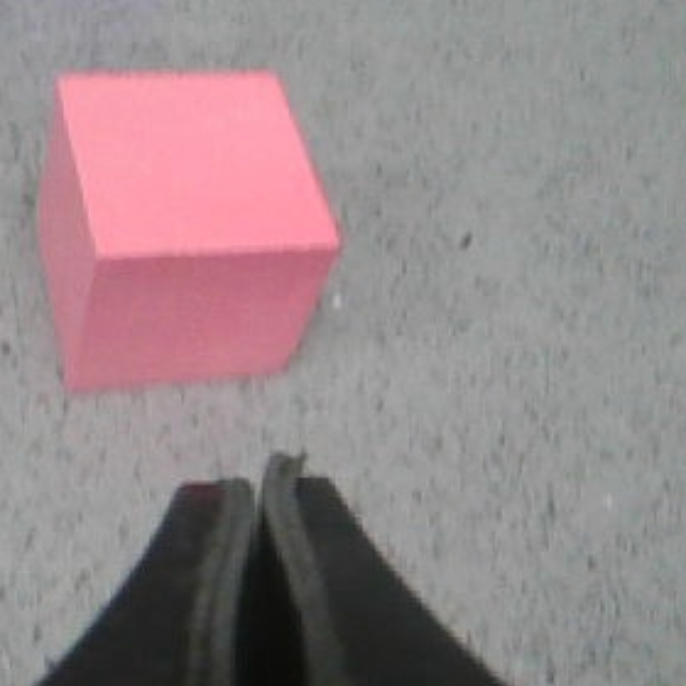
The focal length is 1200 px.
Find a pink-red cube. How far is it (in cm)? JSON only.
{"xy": [187, 231], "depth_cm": 27.7}
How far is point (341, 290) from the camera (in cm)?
35.2
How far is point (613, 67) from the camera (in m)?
0.45
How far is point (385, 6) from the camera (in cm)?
44.1
